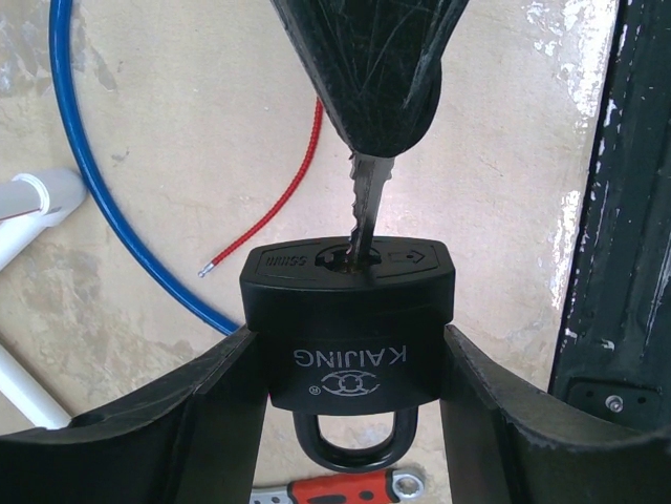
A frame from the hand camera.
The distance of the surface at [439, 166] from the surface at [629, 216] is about 142 millimeters.
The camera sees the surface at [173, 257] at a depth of 405 millimeters.
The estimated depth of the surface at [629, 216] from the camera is 304 millimeters.
